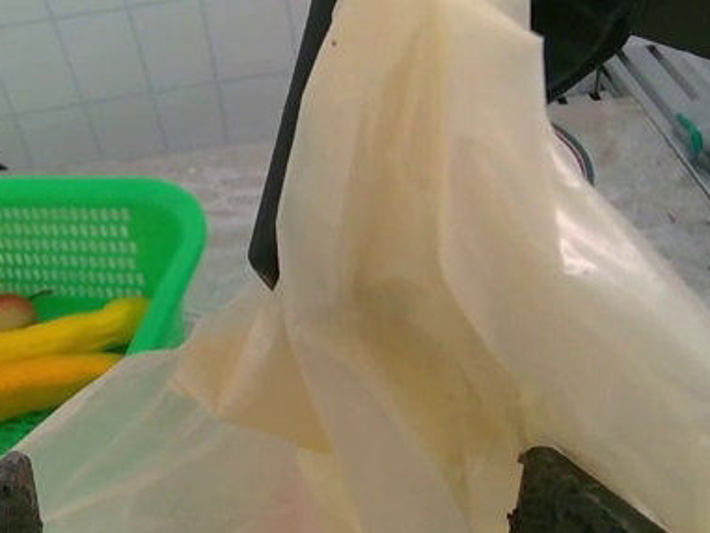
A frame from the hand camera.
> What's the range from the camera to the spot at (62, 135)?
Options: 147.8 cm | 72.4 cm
72.4 cm
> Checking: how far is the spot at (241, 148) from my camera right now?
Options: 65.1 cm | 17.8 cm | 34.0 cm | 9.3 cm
65.1 cm
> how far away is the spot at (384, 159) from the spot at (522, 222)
1.5 cm
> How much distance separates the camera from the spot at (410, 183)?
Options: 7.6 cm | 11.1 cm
7.6 cm
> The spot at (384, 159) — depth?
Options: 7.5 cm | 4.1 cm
7.5 cm
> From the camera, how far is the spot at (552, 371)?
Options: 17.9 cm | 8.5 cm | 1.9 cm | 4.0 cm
8.5 cm
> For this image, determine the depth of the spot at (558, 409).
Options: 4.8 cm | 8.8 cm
8.8 cm
